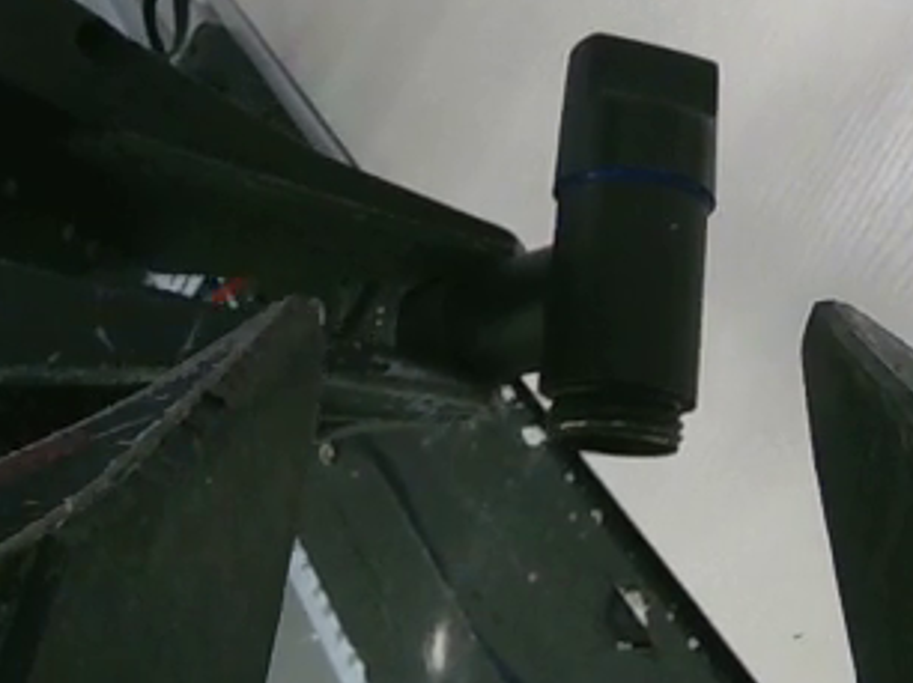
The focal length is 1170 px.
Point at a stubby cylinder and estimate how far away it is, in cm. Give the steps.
Position in the image: (642, 105)
Edge pixels: (612, 453), (646, 46)
Span in the image = √((646 - 612)² + (453 - 46)²) = 408 px
Physical span ≈ 6.2 cm
Depth = focal length · physical span / span in the image = 1170 · 6.2 / 408 = 17.8 cm
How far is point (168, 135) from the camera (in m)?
0.18
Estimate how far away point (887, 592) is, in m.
0.11
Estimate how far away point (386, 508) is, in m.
0.41
